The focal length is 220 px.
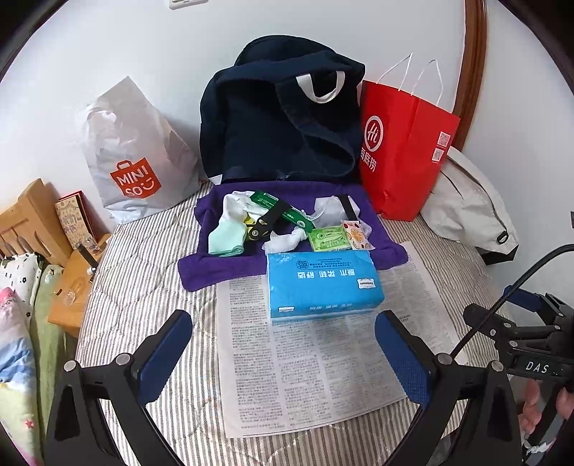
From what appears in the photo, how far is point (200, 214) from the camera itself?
396 mm

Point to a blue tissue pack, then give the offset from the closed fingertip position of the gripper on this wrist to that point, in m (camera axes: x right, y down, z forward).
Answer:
(323, 283), offset (0.051, 0.009, 0.148)

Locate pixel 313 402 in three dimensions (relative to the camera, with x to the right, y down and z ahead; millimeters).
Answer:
(38, 191, 225)

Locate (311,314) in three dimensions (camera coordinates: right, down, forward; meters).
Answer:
(0.037, 0.089, 0.287)

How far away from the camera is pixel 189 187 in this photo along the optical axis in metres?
0.471

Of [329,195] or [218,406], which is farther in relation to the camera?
[329,195]

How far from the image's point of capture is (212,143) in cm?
44.7

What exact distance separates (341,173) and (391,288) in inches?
9.70

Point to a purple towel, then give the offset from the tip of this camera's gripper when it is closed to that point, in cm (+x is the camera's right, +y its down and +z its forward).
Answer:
[222,265], offset (-9.3, -0.9, 19.8)

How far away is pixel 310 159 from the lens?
1.589 feet

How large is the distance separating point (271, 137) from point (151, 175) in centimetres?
28.0

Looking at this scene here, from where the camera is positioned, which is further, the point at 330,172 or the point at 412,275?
the point at 330,172

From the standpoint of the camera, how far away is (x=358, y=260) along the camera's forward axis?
0.307 metres

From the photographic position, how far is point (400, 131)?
12.77 inches

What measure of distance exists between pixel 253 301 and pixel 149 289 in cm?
18.6

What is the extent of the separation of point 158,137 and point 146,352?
395mm

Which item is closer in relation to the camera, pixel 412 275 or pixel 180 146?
pixel 412 275

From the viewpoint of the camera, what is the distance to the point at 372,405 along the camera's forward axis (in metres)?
0.217

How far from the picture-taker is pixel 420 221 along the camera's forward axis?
0.471 meters
